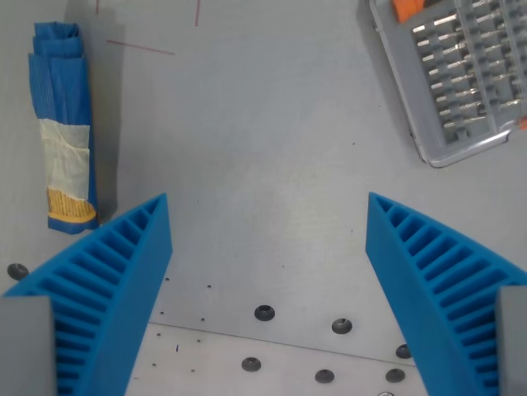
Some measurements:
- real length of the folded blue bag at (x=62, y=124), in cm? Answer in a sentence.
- The real-world length of the folded blue bag at (x=62, y=124) comes to approximately 15 cm.
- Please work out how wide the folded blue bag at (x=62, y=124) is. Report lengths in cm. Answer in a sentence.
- The width across the folded blue bag at (x=62, y=124) works out to 3 cm.
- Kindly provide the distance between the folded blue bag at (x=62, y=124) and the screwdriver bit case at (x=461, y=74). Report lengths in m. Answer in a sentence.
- Going straight from the folded blue bag at (x=62, y=124) to the screwdriver bit case at (x=461, y=74) covers 0.26 m.
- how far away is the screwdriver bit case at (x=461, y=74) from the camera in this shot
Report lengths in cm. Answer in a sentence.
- The distance between the lens and the screwdriver bit case at (x=461, y=74) is 33 cm.
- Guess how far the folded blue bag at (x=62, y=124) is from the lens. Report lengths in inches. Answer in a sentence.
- The camera sees the folded blue bag at (x=62, y=124) at a depth of 13 in.
